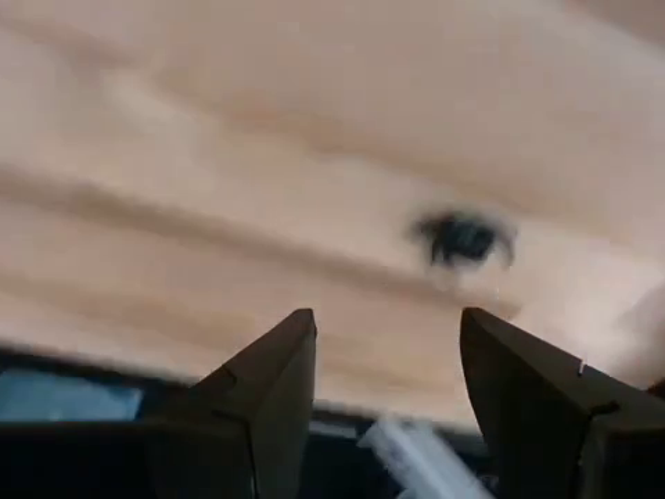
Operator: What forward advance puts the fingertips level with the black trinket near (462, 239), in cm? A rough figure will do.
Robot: It's 3 cm.
